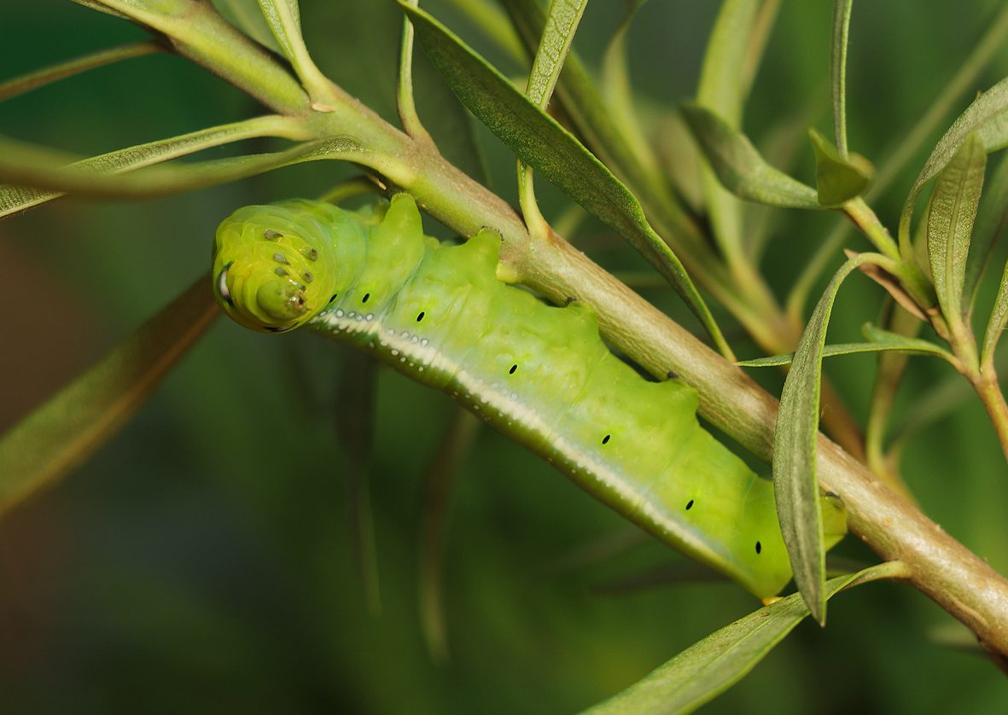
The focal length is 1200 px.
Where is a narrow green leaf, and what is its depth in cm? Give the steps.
Position in the image: (803, 450)
Edge pixels: (816, 619), (848, 260)
Size in pixels = sqrt((848 - 816)^2 + (619 - 260)^2) = 360 px
Physical size ≈ 3.5 cm
Distance from the camera = focal length * physical size / size in pixels = 1200 * 3.5 / 360 = 11.7 cm
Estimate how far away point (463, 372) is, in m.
0.170
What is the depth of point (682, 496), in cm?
17.0
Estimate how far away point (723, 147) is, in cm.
15.3
